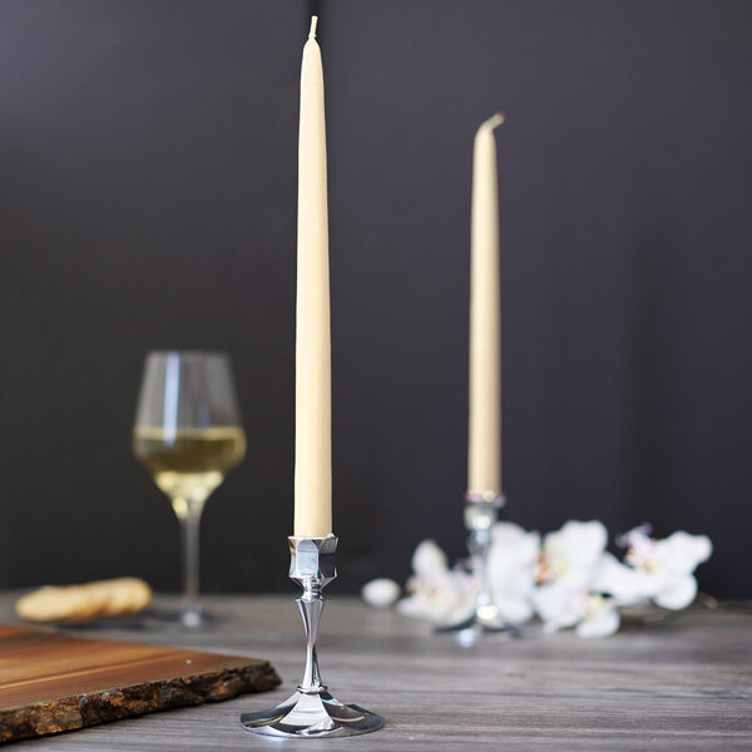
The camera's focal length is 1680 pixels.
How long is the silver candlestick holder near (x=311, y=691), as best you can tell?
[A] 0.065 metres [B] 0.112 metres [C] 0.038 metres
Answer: [B]
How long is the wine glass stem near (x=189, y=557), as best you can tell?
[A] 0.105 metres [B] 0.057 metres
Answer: [A]
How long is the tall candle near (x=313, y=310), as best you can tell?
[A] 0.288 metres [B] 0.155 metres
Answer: [A]
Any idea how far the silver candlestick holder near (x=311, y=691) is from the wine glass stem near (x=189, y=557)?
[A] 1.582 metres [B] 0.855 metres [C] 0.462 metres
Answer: [C]
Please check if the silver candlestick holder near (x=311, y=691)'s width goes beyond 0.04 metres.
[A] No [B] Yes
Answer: [B]
